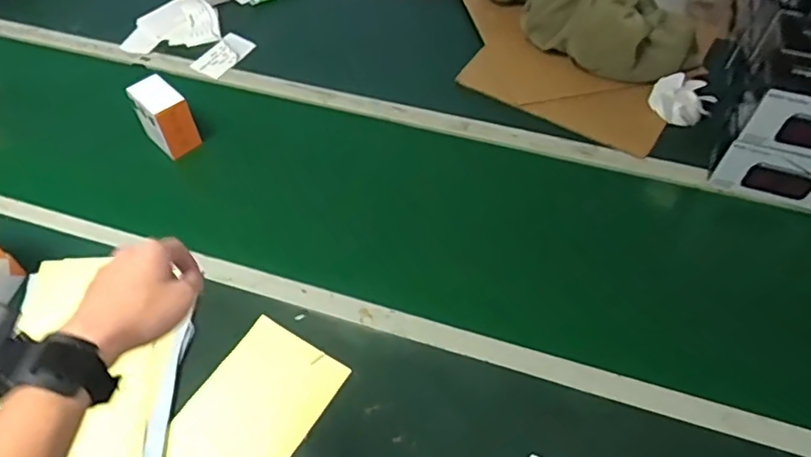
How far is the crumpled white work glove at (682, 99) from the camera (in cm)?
114.2
